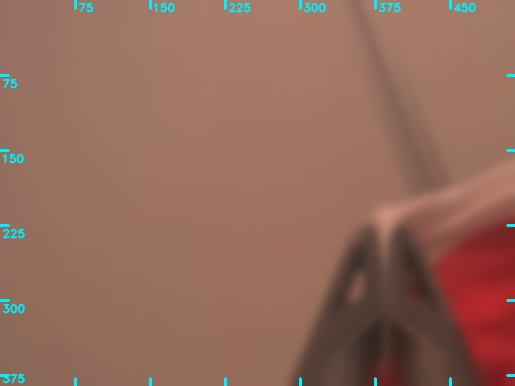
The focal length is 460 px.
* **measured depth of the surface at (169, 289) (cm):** 66
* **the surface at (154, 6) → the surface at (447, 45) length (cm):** 43
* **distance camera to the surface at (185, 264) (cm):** 66
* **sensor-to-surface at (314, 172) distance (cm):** 68
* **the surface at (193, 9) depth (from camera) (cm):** 69
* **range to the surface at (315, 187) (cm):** 68
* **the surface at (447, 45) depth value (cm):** 70
